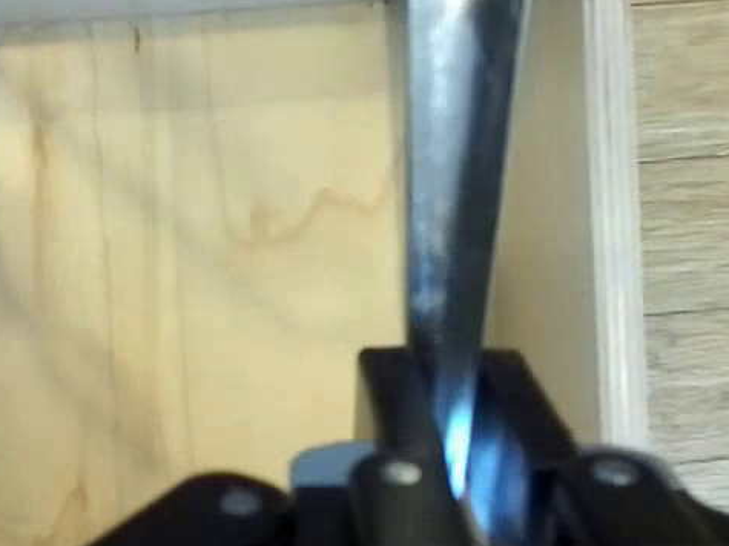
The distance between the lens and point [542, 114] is 314 millimeters.
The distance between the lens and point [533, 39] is 317 millimeters.
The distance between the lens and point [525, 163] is 329 millimeters.
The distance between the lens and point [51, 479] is 362 millimeters.
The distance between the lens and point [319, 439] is 375 millimeters.
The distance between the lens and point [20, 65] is 349 millimeters.
